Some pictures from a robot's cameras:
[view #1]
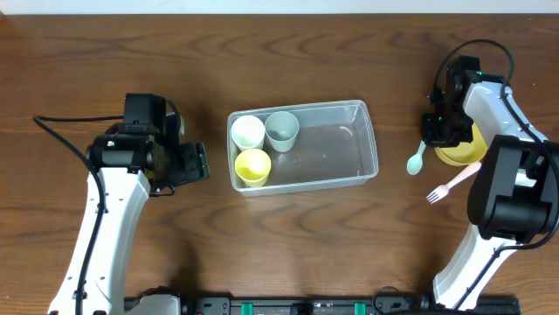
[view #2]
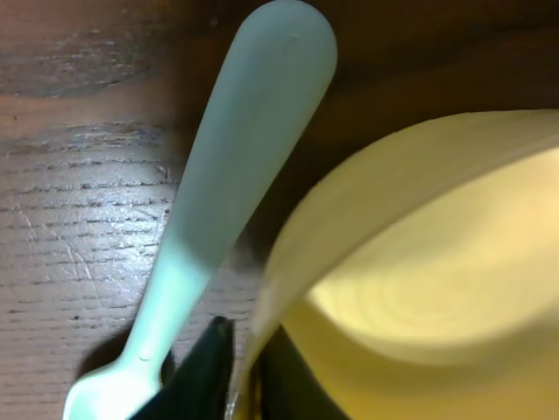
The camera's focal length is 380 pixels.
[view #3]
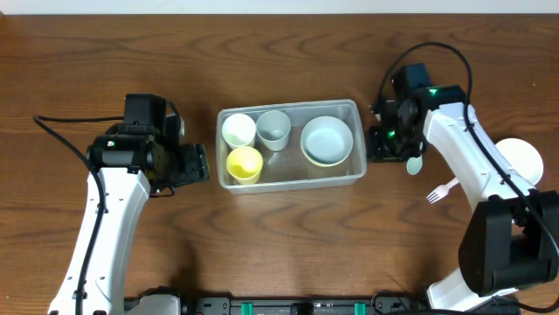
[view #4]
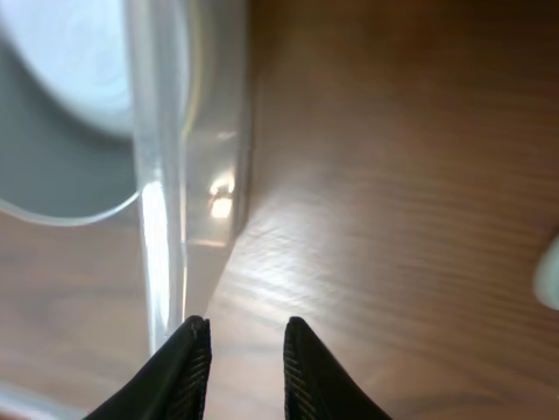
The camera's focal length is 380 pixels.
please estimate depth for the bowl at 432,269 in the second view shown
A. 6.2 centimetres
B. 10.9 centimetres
B. 10.9 centimetres
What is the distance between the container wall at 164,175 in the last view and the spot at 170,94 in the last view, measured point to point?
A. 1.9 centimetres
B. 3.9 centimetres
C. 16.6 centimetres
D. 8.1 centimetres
B. 3.9 centimetres
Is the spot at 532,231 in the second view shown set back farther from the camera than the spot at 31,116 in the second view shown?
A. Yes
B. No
A. Yes
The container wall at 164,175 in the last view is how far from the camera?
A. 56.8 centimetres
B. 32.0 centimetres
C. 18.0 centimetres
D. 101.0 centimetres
C. 18.0 centimetres
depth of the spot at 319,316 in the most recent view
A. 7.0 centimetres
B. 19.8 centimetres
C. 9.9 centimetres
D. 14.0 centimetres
B. 19.8 centimetres
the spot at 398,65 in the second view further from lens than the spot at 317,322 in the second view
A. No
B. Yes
A. No
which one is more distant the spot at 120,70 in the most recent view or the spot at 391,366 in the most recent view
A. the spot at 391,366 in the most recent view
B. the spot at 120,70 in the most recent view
A. the spot at 391,366 in the most recent view
